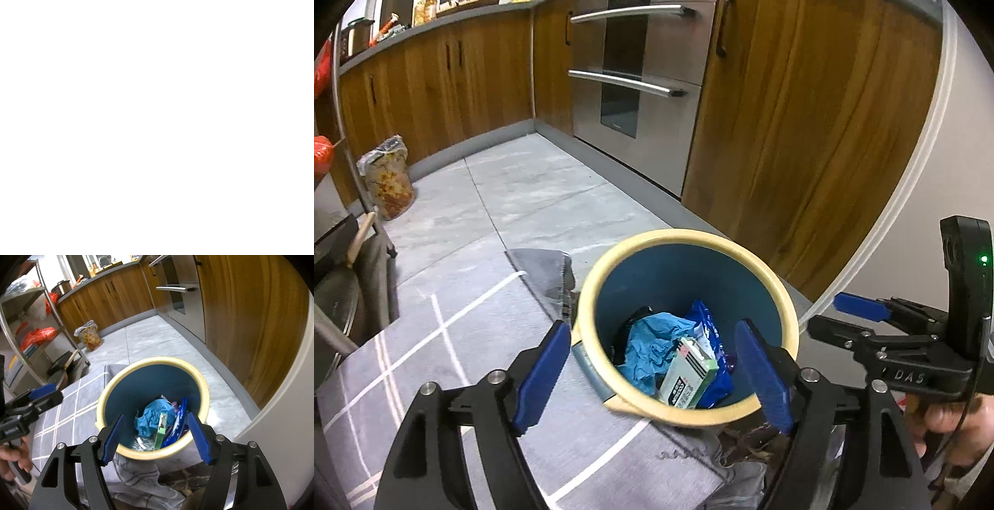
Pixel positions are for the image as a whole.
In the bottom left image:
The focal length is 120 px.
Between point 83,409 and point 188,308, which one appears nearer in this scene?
point 83,409

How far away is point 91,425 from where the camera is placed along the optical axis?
0.920 ft

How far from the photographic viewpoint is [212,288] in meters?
0.282

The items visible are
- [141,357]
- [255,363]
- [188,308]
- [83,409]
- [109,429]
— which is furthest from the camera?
[141,357]

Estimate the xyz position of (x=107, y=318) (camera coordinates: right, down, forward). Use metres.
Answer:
(-0.601, -0.800, 1.222)

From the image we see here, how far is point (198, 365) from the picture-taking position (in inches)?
25.05

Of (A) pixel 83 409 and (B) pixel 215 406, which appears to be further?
(B) pixel 215 406

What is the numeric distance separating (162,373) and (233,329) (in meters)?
0.281

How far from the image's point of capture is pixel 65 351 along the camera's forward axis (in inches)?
43.96

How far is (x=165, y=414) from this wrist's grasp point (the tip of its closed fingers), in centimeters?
20.4

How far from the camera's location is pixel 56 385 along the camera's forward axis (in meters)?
0.505

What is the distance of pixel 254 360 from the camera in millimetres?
272

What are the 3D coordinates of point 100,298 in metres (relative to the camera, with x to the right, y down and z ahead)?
(-0.654, -0.982, 1.007)

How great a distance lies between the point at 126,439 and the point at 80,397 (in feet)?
0.751

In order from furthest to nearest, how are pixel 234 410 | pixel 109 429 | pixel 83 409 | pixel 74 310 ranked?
pixel 74 310 → pixel 234 410 → pixel 83 409 → pixel 109 429

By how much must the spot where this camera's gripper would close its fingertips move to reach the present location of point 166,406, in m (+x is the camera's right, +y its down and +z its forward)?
(0.025, 0.029, 0.224)

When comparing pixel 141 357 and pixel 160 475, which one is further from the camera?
pixel 141 357

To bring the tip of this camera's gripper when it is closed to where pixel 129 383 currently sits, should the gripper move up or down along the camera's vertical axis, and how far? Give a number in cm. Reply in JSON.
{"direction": "up", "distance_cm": 4.0}

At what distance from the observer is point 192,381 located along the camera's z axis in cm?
27.5

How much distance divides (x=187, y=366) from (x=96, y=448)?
0.255m

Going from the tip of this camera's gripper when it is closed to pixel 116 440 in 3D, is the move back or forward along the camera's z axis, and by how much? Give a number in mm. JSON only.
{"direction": "back", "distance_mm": 43}

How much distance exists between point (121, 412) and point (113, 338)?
45.03 inches

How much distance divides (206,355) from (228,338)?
266mm

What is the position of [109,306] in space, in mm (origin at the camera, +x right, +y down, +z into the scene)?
(-558, -917, 1115)

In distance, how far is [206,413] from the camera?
195mm

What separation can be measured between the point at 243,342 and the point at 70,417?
24.23 inches

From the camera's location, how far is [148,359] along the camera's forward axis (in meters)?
0.334
